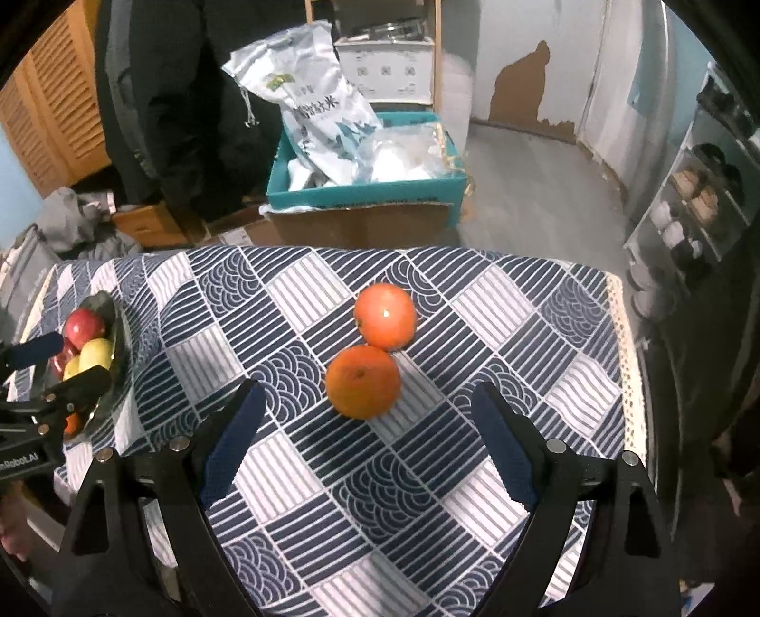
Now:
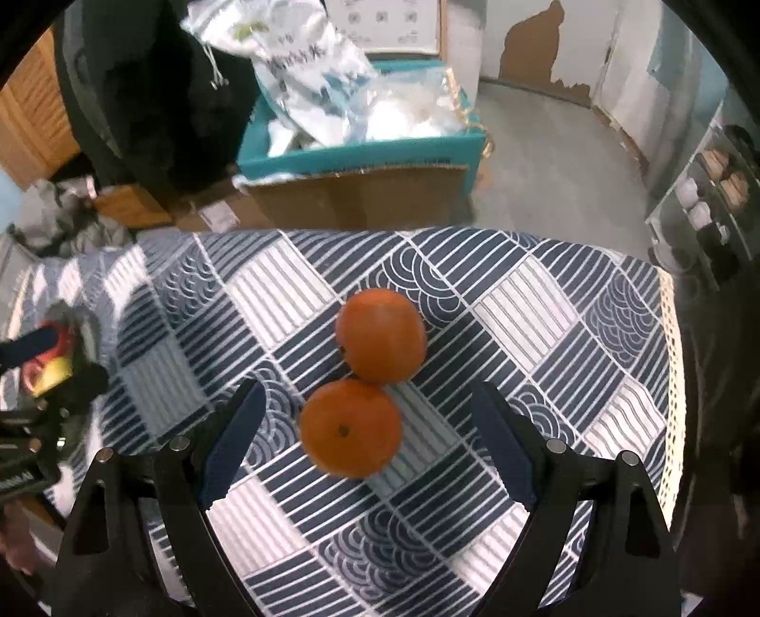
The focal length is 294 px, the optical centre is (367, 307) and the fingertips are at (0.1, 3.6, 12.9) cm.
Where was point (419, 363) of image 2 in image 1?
[411, 340]
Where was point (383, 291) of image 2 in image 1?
[387, 286]
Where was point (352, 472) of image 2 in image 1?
[363, 416]
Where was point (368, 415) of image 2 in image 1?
[376, 372]
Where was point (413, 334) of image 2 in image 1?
[409, 317]
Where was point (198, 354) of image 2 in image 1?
[239, 337]
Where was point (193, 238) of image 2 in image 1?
[236, 248]
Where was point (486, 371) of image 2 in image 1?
[461, 347]
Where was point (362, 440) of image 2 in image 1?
[371, 391]
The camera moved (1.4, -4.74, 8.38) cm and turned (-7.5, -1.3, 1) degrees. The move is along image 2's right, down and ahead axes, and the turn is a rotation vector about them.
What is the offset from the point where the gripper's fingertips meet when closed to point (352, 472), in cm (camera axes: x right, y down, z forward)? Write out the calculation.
In image 1: (363, 416)
Lens distortion: too large to triangulate
Depth ≈ 15.8 cm
Right of the camera ≈ -0.9 cm
Down from the camera ≈ 10.1 cm
From the fingertips = (right, down, depth) - fingertips = (-0.9, 10.1, 15.8) - (0.1, 3.6, 12.9) = (-1.0, 6.5, 2.9) cm
Would the fingertips close on that exact spot? no
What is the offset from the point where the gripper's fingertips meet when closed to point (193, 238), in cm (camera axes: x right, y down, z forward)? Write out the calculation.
In image 1: (236, 248)
Lens distortion: too large to triangulate
Depth ≈ 25.8 cm
Right of the camera ≈ -18.0 cm
Down from the camera ≈ -7.1 cm
From the fingertips = (right, down, depth) - fingertips = (-18.0, -7.1, 25.8) - (0.1, 3.6, 12.9) = (-18.1, -10.7, 12.9) cm
Would the fingertips close on that exact spot? no
